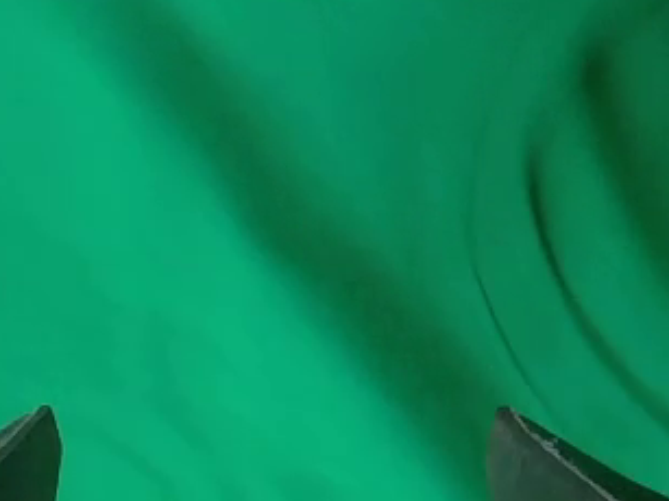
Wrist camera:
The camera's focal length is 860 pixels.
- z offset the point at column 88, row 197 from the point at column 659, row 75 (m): 0.038
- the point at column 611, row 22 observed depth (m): 0.195
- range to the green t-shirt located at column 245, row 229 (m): 0.222
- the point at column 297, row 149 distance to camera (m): 0.215
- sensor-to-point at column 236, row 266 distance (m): 0.223
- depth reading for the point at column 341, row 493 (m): 0.224
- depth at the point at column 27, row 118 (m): 0.235
